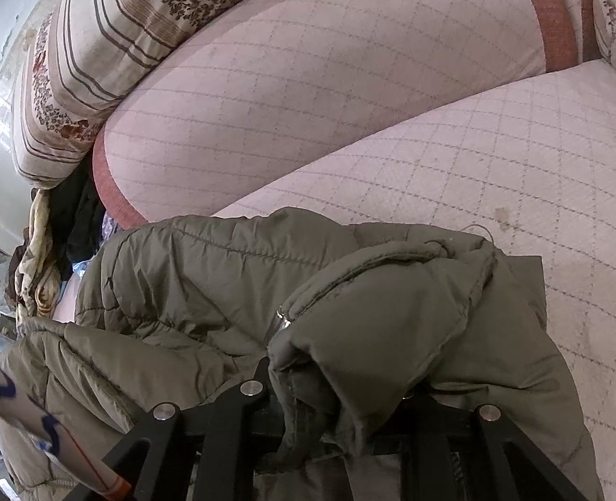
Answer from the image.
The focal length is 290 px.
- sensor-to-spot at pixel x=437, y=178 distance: 232 mm
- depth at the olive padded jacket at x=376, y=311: 77 mm
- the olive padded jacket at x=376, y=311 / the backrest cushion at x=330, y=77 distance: 277 mm
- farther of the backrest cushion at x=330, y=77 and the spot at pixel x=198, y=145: the spot at pixel x=198, y=145
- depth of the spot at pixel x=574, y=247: 140 mm
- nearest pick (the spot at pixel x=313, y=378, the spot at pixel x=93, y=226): the spot at pixel x=313, y=378
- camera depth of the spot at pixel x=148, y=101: 303 mm
